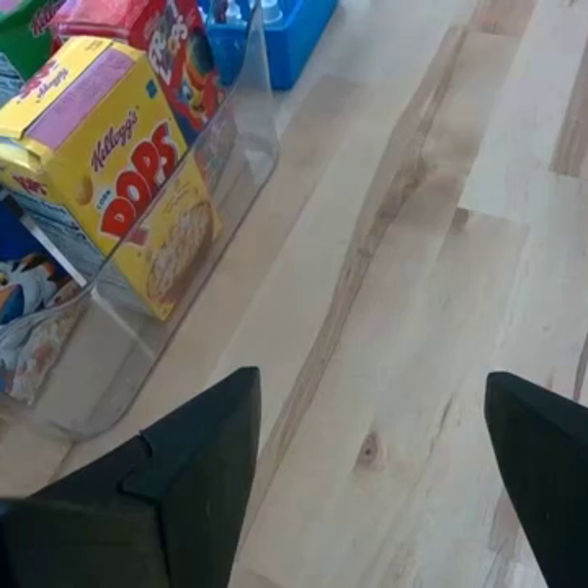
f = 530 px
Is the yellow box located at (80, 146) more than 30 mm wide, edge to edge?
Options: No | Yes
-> Yes
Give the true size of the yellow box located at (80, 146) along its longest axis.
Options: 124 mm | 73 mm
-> 124 mm
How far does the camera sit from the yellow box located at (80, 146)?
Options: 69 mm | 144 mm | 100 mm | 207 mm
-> 207 mm
